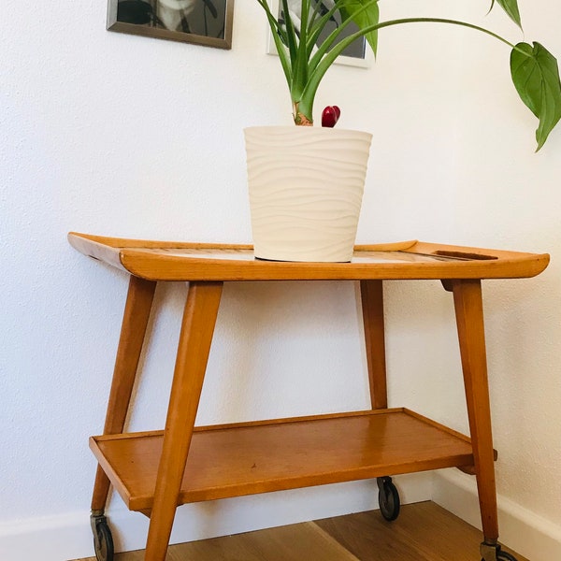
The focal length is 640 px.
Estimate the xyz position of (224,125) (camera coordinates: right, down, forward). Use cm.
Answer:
(-10, -27, 110)

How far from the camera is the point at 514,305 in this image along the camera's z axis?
1157 mm

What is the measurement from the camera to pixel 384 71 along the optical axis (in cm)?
122

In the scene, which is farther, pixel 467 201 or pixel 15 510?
pixel 467 201

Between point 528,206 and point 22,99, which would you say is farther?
point 528,206

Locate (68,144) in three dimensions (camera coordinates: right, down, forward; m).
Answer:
(-0.33, -0.21, 0.99)

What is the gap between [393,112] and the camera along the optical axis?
4.07 ft

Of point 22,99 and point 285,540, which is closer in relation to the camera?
point 22,99

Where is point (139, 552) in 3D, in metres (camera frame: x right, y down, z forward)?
(-0.24, 0.46, 1.07)

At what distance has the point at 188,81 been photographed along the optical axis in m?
1.07

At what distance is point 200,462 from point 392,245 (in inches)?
21.0

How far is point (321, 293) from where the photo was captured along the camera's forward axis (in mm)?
1203

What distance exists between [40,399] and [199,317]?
409 millimetres

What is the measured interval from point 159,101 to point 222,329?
399 millimetres

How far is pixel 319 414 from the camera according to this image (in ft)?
3.82

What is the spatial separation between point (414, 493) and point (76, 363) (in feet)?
2.43

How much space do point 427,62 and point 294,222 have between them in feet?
2.03

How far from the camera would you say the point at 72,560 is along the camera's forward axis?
104 centimetres

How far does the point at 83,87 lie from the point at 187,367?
0.51 meters

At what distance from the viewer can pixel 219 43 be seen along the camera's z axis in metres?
1.07

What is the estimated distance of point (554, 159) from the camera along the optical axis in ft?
3.54
